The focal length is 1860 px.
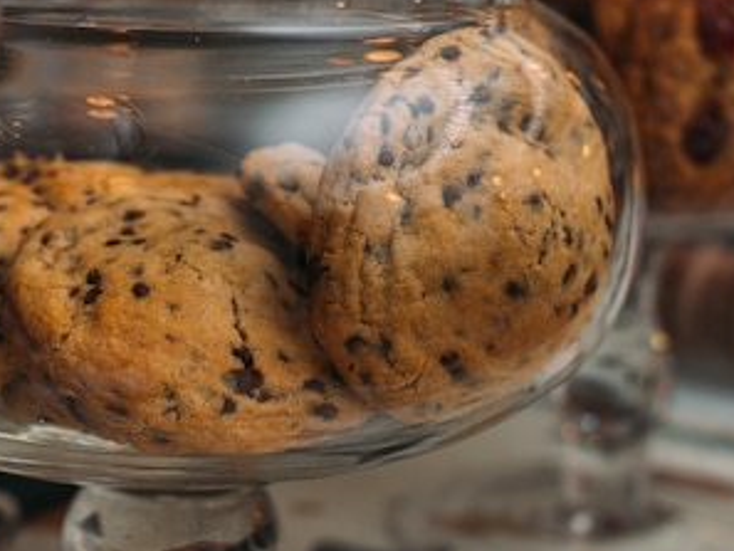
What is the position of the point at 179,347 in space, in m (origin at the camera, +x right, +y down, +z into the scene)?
(-0.05, 0.02, 0.48)

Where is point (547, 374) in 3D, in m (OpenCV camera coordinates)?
(0.05, 0.03, 0.55)

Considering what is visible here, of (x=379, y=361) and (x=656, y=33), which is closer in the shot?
(x=379, y=361)

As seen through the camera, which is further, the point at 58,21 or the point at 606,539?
the point at 606,539

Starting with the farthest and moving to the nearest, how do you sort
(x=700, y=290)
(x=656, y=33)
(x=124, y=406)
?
1. (x=700, y=290)
2. (x=656, y=33)
3. (x=124, y=406)

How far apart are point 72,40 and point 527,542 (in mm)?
381

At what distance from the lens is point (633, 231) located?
57 centimetres

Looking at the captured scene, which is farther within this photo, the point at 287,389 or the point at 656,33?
the point at 656,33

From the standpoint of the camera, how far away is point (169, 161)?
0.51 meters

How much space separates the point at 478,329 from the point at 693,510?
380 mm

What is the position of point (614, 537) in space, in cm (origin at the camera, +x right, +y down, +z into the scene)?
(11, 11, 81)

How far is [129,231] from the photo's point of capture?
49cm

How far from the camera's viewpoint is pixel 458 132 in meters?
0.50

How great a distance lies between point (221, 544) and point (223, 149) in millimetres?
147

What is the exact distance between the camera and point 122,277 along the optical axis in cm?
48

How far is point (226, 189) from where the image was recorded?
0.51 metres

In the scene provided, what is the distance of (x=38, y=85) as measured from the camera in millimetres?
500

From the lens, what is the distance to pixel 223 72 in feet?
1.63

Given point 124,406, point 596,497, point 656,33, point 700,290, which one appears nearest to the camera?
point 124,406

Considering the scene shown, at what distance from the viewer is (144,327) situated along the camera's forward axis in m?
0.48

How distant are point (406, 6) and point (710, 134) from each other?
0.24 metres

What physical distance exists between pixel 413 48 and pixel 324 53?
0.03 metres

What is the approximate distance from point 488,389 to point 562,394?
29 centimetres
